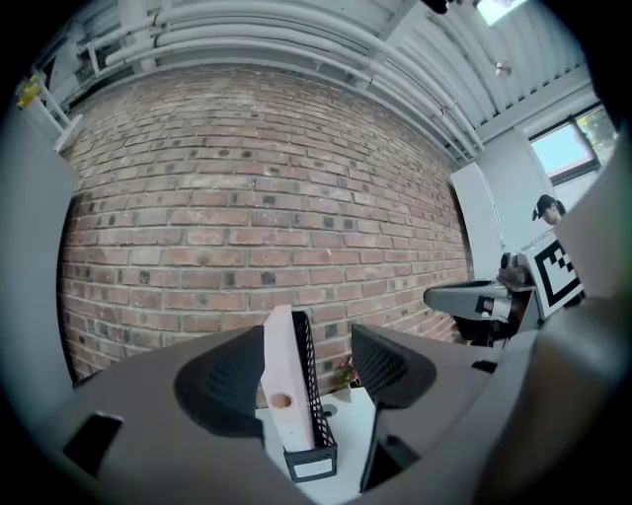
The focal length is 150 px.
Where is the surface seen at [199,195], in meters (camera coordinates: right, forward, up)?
(-0.347, 0.365, 0.169)

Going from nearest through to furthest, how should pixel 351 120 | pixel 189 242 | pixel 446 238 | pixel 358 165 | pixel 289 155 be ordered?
pixel 189 242 → pixel 289 155 → pixel 358 165 → pixel 351 120 → pixel 446 238

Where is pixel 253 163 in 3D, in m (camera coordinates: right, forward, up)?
(-0.212, 0.441, 0.303)

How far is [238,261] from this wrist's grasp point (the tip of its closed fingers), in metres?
0.348

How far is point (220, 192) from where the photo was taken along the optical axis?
0.389 meters

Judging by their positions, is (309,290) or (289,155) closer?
(309,290)

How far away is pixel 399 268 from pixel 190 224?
77.2 centimetres

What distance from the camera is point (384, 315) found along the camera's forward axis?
1.712 ft

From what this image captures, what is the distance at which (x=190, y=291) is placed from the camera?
1.044 ft

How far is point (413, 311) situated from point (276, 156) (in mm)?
863

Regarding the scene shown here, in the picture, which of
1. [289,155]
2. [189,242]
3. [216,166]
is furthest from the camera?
[289,155]

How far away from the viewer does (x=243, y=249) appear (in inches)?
15.34

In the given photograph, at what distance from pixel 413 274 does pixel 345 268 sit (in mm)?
383

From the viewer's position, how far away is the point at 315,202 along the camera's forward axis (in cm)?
49.7

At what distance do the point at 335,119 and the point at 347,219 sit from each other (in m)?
0.603

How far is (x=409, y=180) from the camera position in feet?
2.505

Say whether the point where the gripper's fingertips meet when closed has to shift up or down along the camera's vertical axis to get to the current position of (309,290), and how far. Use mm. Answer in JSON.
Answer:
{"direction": "down", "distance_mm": 62}

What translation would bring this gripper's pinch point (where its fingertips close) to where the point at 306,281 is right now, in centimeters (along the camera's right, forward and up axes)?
(-3.6, 32.8, -3.5)

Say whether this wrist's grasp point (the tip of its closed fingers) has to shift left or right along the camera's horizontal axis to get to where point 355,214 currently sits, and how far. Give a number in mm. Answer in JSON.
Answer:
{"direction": "right", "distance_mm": 141}

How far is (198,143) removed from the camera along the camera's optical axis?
0.379m

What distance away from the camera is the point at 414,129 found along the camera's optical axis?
109.4cm

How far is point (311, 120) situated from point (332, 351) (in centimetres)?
96.7

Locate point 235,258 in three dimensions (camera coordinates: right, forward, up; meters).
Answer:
(-0.219, 0.378, -0.019)

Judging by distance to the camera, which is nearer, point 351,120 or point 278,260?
point 278,260

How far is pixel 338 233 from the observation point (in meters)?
0.507

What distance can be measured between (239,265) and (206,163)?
365mm

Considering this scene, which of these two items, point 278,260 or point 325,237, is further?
point 325,237
